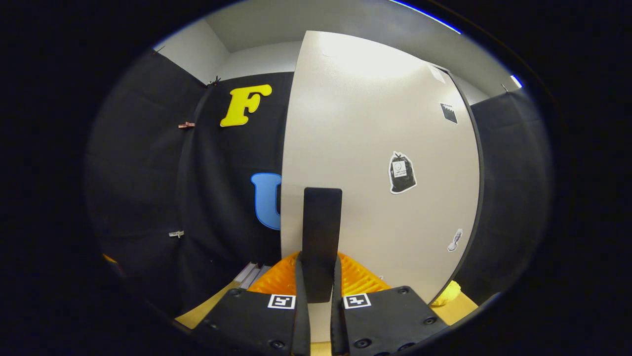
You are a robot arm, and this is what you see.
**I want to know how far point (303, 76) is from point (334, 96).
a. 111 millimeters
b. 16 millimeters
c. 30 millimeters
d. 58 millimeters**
d

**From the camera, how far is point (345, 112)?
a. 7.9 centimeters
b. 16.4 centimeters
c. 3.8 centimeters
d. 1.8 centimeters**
b

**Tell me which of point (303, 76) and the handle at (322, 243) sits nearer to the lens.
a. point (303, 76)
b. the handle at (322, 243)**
b

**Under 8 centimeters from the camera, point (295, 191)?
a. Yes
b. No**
b

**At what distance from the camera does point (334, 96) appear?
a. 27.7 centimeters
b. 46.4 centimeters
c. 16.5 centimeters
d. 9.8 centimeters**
c

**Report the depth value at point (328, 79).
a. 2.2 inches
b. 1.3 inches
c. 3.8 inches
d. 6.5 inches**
d

